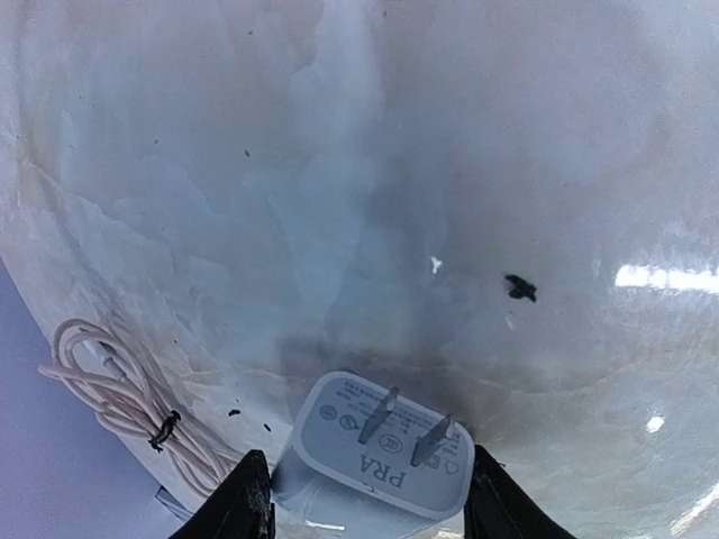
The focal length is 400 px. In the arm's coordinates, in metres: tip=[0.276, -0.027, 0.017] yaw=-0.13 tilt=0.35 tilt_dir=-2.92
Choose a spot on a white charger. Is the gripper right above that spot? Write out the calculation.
White charger: at (373, 465)
Going straight down, the gripper lands at: (365, 466)
Error right in the image ≈ 0.005 m
Error up in the image ≈ 0.018 m
Image right, in the arm's axes = (cos(yaw), sin(yaw)) = (cos(-0.13), sin(-0.13)) = (0.992, -0.130)
Image up, in the arm's axes = (-sin(yaw), cos(yaw)) = (0.130, 0.992)
Move = error right × image right + error up × image up = 0.005 × (0.992, -0.130) + 0.018 × (0.130, 0.992) = (0.007, 0.017) m
Target = tip + move = (0.276, -0.027) + (0.007, 0.017) = (0.283, -0.010) m
Distance to move = √(0.007² + 0.017²) = 0.018 m
Lined up (within 0.02 m)? 0.018 < 0.02, so yes
